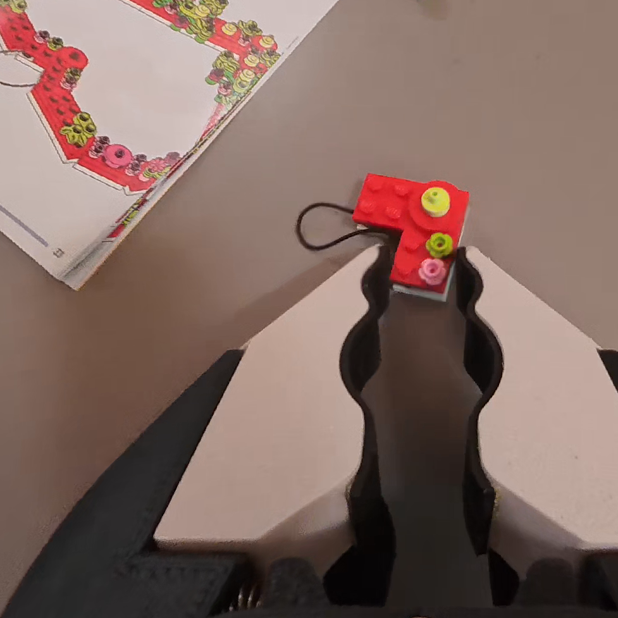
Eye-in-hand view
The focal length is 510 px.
What's the camera depth reading for the surface at (40, 248)? 19.1 cm
How much is the distance from the surface at (436, 22) to the surface at (149, 527)? 18.0 cm
I want to know how far the surface at (453, 118) is from the camera. 16.3 cm
For this image, is the camera closer to the surface at (559, 511) or not, when compared with the surface at (5, 201)? True or false? true
Work out how far the surface at (149, 527) is from the camera's viewpoint. 7.3 cm
